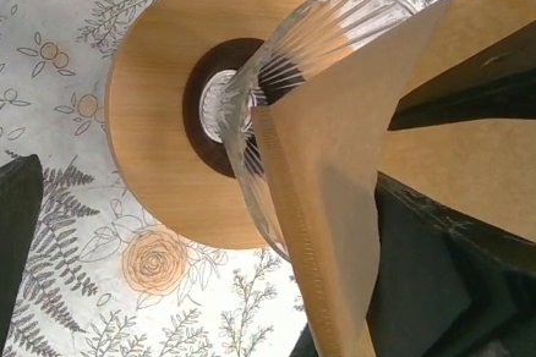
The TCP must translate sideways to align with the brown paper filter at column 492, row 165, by 8.8 cm to the right.
